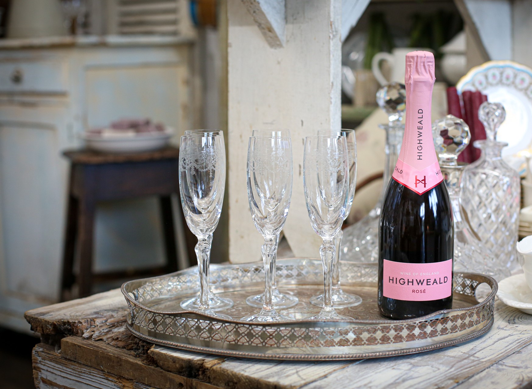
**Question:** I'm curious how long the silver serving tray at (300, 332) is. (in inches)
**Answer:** I'd say 16.5 inches.

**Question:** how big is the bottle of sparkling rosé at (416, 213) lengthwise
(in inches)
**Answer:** It measures roughly 12.7 inches.

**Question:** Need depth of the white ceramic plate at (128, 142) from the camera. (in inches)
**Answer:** The camera is 94.2 inches from the white ceramic plate at (128, 142).

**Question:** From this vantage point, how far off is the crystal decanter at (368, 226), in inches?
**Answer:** 56.9 inches.

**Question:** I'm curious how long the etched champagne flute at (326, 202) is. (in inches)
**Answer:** Roughly 8.4 inches at its longest.

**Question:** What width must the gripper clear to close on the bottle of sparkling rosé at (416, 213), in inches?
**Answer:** I'd say 3.3 inches.

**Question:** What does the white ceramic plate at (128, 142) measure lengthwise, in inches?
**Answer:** It comes to about 8.6 inches.

